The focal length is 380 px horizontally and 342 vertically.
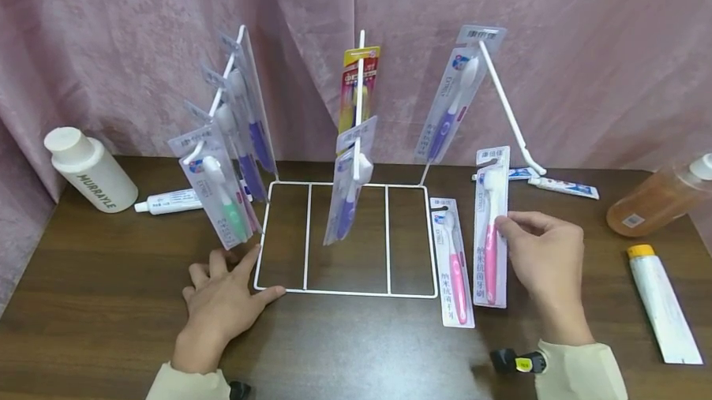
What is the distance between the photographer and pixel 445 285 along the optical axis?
543mm

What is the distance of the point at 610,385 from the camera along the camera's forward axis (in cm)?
35.0

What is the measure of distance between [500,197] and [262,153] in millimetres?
313

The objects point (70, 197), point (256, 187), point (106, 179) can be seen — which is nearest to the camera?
point (256, 187)

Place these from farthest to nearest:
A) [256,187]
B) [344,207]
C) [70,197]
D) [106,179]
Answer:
[70,197] → [106,179] → [256,187] → [344,207]

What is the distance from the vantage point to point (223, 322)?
39.6 centimetres

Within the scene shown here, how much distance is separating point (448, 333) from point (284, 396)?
0.23 metres

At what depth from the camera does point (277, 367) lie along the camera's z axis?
0.46 meters

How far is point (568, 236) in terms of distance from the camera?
1.401ft

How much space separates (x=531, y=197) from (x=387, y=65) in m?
0.34

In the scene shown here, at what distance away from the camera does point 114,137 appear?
2.016 feet

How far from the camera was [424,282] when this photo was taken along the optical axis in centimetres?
54.4

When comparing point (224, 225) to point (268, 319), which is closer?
point (224, 225)

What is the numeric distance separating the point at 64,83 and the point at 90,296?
32.3 cm

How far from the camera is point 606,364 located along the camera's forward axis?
0.36m

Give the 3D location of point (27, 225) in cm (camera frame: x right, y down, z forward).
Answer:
(-49.7, 4.1, 52.2)

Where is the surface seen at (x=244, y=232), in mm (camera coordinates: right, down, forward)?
(-136, 43, 452)

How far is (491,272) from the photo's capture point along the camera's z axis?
0.49 metres

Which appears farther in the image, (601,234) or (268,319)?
(601,234)

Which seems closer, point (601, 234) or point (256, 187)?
point (256, 187)

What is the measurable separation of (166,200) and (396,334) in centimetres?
40.9

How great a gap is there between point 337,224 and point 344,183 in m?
0.08

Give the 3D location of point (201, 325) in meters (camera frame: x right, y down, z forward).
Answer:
(-0.167, 0.151, 0.386)
